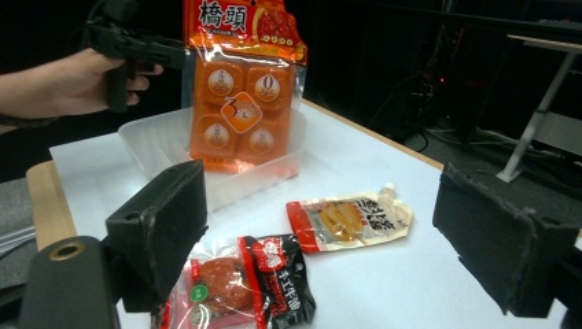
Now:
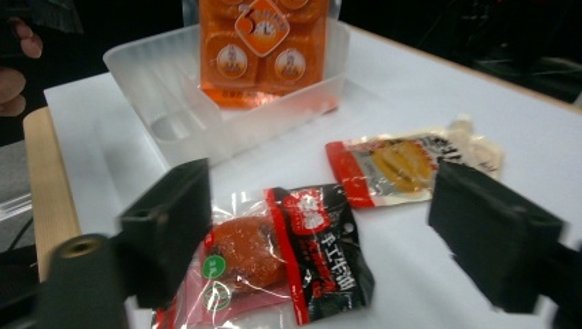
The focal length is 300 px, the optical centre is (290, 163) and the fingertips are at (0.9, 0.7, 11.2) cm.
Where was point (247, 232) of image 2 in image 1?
[224, 269]
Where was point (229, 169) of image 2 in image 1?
[211, 220]
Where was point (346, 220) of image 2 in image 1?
[298, 260]
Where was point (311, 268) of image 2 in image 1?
[270, 295]
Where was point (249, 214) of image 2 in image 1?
[225, 256]
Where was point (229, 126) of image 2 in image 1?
[212, 187]
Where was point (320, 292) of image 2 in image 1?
[276, 312]
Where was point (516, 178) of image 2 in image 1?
[423, 232]
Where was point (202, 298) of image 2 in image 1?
[189, 315]
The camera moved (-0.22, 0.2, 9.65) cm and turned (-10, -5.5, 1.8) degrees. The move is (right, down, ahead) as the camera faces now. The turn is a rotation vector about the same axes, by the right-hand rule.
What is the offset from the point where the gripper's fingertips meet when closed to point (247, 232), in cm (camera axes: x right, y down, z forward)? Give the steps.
Same point in image 1: (224, 269)
Lens distortion: small
With the camera's turn undone = (224, 269) rotated by (10, 5.5, -1.8) degrees = (258, 213)
Parallax in y = 213 - 232 = -19 px
Pixels from centre = 213 - 163 = 50 px
Depth = (focal length × move down - pixels from centre × move ahead) / parallax = (300 × 0.2 - 50 × 9.65) / (-19) = (60 - 482.5) / (-19) = -422.5 / (-19) = 22.2 cm
Right of the camera = (x - centre x) × depth / focal length = (247 - 290) × 22.2 / 300 = -3.2 cm
Down from the camera = (y - centre y) × depth / focal length = (232 - 163) × 22.2 / 300 = 5.1 cm
From the fingertips = (right, down, depth) - fingertips = (-3.2, 5.1, 22.2) - (0.9, 0.7, 11.2) = (-4.1, 4.4, 11.0) cm
If I closed now, would that point be between the fingertips? no
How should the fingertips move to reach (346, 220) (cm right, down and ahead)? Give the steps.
Same point in image 1: (298, 260)
Lens distortion: small
With the camera's turn undone = (298, 260) rotated by (10, 5.5, -1.8) degrees = (328, 204)
Parallax in x = 328 - 346 = -18 px
Pixels from centre = 328 - 290 = 38 px
Depth = (focal length × move right - pixels from centre × move ahead) / parallax = (300 × (-0.22) - 38 × 9.65) / (-18) = (-66 - 366.7) / (-18) = -432.7 / (-18) = 24.0 cm
Right of the camera = (x - centre x) × depth / focal length = (346 - 290) × 24.0 / 300 = 4.5 cm
Down from the camera = (y - centre y) × depth / focal length = (220 - 163) × 24.0 / 300 = 4.6 cm
From the fingertips = (right, down, depth) - fingertips = (4.5, 4.6, 24.0) - (0.9, 0.7, 11.2) = (3.6, 3.9, 12.8) cm
If I closed now, would that point be between the fingertips? no
